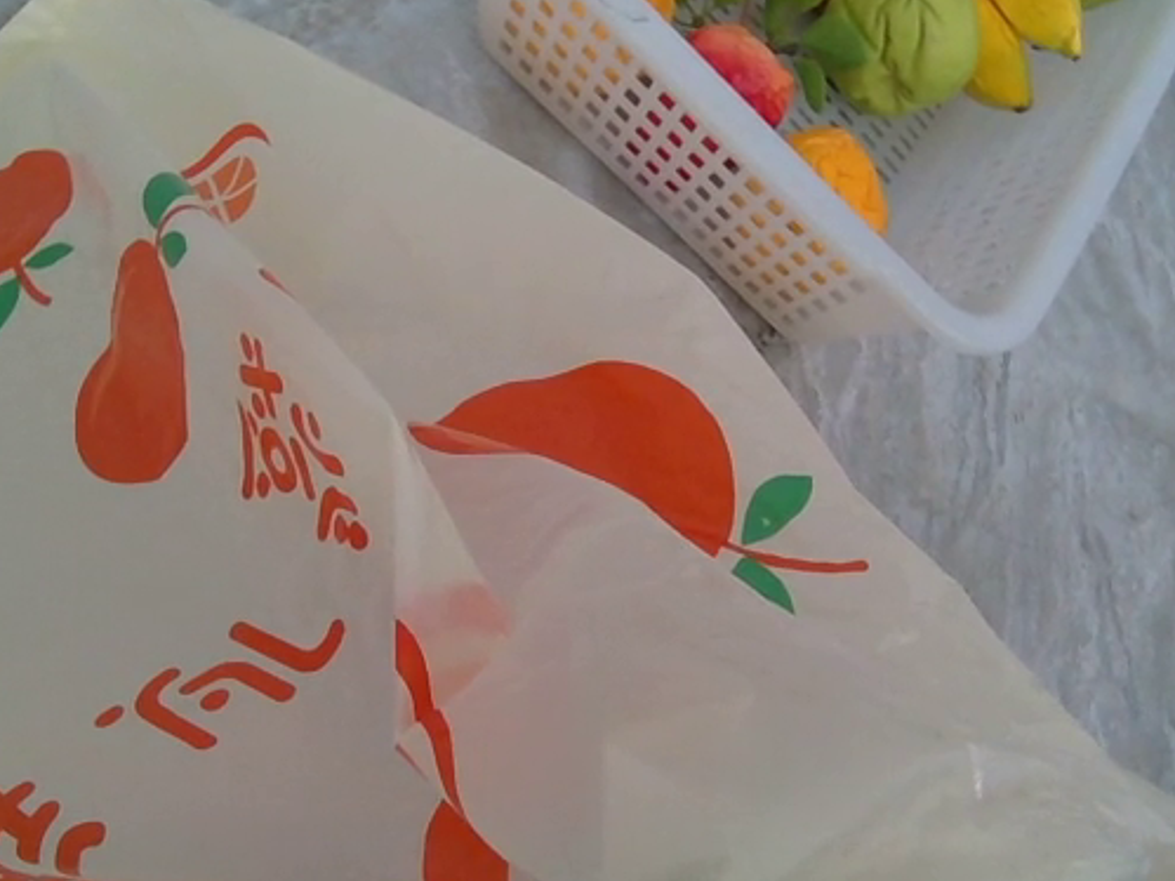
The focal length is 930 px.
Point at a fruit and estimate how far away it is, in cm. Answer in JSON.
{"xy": [738, 55], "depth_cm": 36.2}
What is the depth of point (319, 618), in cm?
25.8
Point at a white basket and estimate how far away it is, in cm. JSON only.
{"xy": [994, 191], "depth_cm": 39.6}
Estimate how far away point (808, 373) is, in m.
0.413
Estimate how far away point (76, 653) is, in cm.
25.2
